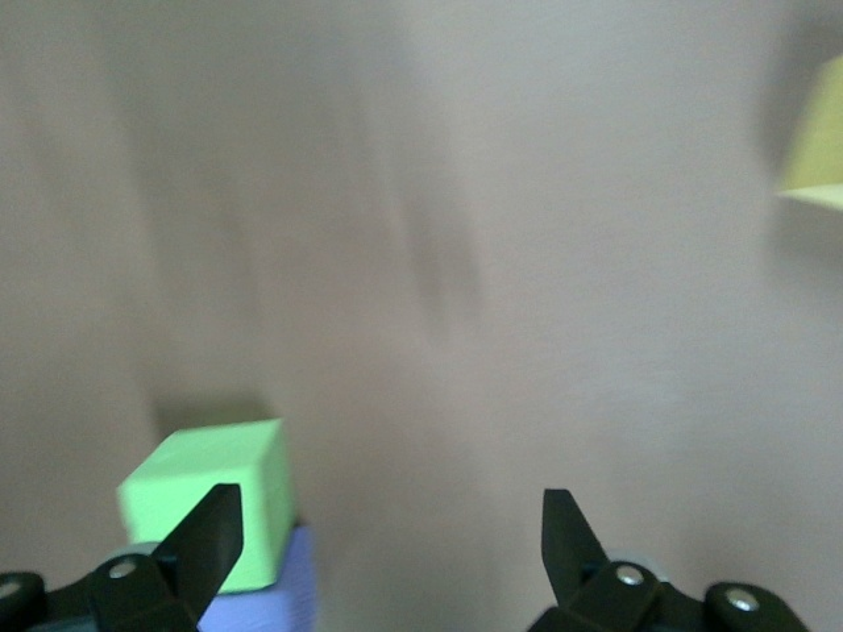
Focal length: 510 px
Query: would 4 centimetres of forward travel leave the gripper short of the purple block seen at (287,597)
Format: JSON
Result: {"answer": true}
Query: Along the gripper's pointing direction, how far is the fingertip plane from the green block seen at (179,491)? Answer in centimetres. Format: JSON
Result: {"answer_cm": 6.4}
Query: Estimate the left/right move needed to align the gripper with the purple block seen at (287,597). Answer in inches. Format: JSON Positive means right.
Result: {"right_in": -2.3}
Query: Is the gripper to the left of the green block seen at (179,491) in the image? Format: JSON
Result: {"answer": false}
